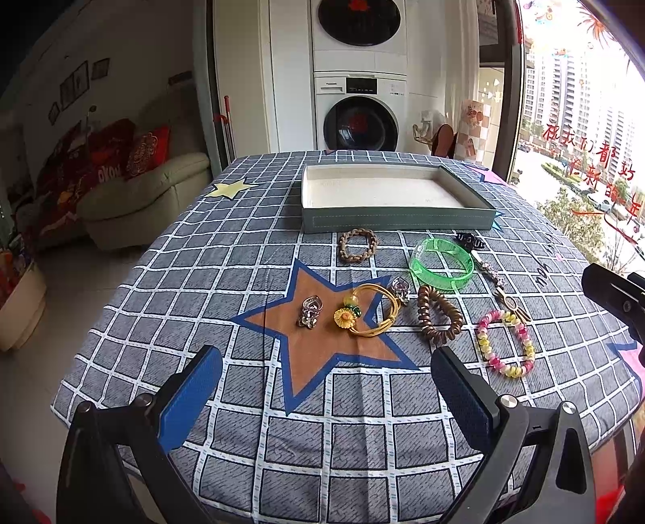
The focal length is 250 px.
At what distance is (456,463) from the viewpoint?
11.4cm

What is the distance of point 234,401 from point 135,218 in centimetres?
136.6

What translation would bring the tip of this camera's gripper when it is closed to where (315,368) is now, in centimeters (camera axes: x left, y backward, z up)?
(0.7, -4.9, -3.5)

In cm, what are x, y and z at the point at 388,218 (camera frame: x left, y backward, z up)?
(-8.1, -30.6, 7.3)

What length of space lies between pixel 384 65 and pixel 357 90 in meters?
0.261

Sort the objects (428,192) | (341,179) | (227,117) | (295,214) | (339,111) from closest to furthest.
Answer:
(295,214)
(428,192)
(341,179)
(227,117)
(339,111)

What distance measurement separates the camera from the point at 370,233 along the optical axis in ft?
0.983

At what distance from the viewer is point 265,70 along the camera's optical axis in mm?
992

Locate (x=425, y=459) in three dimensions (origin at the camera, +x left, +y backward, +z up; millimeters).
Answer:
(-66, -121, -121)

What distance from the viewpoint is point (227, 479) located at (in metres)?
0.112

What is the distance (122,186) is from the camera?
99.2 cm

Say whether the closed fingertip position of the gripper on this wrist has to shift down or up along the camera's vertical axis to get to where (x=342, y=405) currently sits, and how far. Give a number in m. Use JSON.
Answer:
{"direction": "down", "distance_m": 0.056}

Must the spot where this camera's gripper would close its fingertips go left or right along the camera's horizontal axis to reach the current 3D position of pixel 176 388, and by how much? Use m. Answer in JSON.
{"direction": "left", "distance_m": 0.052}

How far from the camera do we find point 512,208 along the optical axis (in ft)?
1.276

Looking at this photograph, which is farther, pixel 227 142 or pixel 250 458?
pixel 227 142

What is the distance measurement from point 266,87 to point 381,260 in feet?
4.515

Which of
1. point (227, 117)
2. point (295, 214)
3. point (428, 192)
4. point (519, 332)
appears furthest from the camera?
point (227, 117)

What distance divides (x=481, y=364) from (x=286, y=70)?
5.658 ft

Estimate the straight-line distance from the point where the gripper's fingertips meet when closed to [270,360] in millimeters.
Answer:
73

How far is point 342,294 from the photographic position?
237 mm

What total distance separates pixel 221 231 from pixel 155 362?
0.214m

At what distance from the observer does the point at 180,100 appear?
1.189 m

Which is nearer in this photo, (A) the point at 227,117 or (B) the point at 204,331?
(B) the point at 204,331

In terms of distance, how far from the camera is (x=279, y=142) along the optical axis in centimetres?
150.5

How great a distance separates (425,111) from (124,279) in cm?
166.6

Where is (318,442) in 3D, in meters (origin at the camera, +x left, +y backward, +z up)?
(0.004, -0.136, -0.109)

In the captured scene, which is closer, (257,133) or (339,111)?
(257,133)
